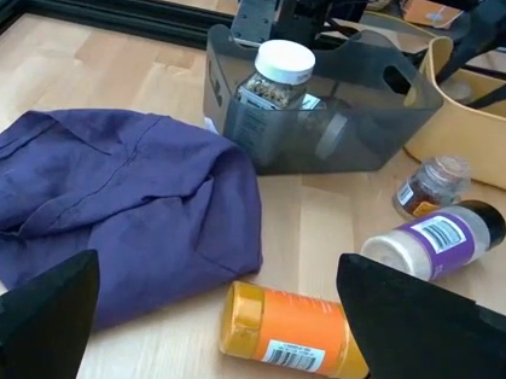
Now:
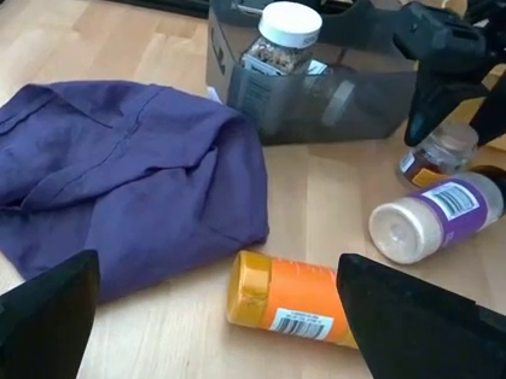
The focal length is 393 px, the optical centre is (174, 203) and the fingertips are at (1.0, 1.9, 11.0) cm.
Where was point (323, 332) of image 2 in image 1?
[315, 364]
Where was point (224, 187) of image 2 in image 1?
[219, 217]
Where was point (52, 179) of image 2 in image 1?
[50, 205]
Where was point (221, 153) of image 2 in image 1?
[217, 183]
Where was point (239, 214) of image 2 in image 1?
[234, 244]
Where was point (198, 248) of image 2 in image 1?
[193, 277]
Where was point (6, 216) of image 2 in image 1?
[3, 241]
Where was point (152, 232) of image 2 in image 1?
[148, 260]
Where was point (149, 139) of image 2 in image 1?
[146, 167]
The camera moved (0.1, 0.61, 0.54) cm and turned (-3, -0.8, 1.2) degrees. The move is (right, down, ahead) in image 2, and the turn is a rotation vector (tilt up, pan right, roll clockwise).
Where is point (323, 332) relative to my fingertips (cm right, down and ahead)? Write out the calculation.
Match in image 1: (315, 364)
Lens distortion: small
Corrected for the turn = (315, 364) rotated by (3, 0.8, -1.2) degrees = (321, 338)
Disparity in y = 338 - 332 = 6 px, too small to triangulate
Estimated depth: about 23.5 cm
Right of the camera = (x - centre x) * depth / focal length = (323 - 174) * 23.5 / 393 = 8.9 cm
Down from the camera = (y - centre y) * depth / focal length = (332 - 203) * 23.5 / 393 = 7.7 cm
From the fingertips = (right, down, depth) - fingertips = (8.9, 7.7, 23.5) - (1.0, 1.9, 11.0) = (7.9, 5.8, 12.5) cm
Would the fingertips close on that exact spot? no
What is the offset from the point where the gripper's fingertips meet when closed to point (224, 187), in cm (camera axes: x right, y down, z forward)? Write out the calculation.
Match in image 1: (219, 217)
Lens distortion: small
Corrected for the turn = (219, 217) rotated by (3, 0.8, -1.2) degrees = (225, 195)
Disparity in y = 195 - 187 = 8 px, too small to triangulate
Estimated depth: about 30.5 cm
Right of the camera = (x - centre x) * depth / focal length = (224 - 174) * 30.5 / 393 = 3.9 cm
Down from the camera = (y - centre y) * depth / focal length = (187 - 203) * 30.5 / 393 = -1.2 cm
From the fingertips = (right, down, depth) - fingertips = (3.9, -1.2, 30.5) - (1.0, 1.9, 11.0) = (2.9, -3.1, 19.5) cm
Would the fingertips close on that exact spot? no
